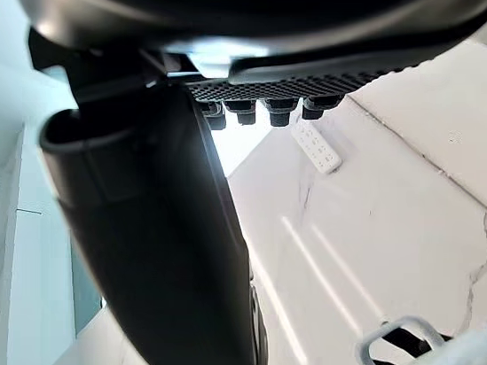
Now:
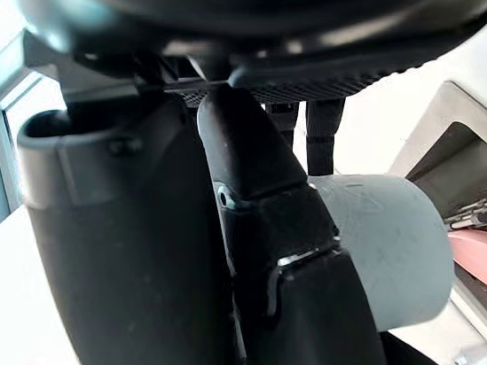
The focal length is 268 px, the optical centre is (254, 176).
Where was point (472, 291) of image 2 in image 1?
out of view
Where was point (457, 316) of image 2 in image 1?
out of view
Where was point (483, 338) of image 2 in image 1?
out of view
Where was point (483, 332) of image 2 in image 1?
out of view
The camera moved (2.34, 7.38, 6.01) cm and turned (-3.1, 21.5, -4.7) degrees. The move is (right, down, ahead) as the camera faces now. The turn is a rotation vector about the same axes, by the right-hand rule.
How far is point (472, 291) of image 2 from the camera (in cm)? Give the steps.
In image 1: out of view, so can't triangulate
Depth ≈ 41.6 cm
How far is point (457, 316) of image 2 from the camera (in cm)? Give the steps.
In image 1: out of view, so can't triangulate
Depth ≈ 53.2 cm
